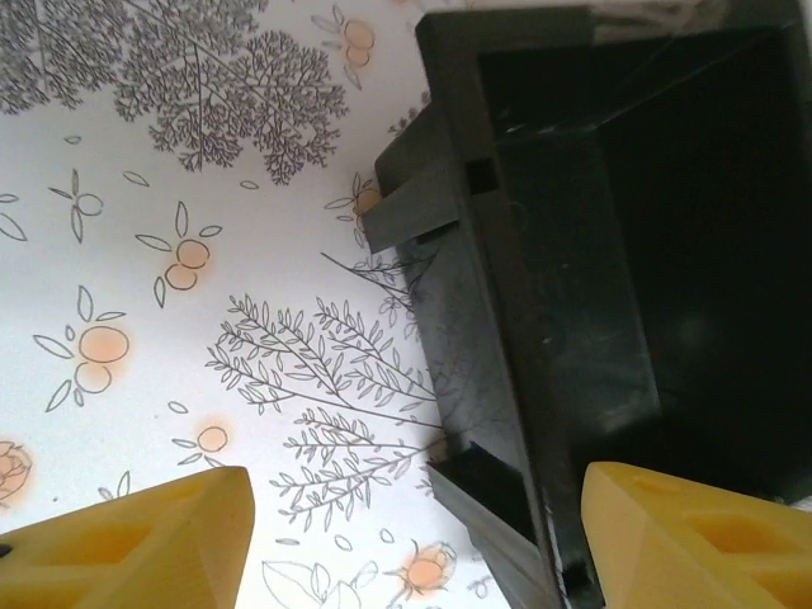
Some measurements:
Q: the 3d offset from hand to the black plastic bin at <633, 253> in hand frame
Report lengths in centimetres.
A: 8.6 cm to the right, 0.5 cm up and 11.6 cm forward.
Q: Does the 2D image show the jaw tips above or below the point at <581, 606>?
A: Above.
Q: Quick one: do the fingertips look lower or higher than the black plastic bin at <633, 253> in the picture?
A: Lower.
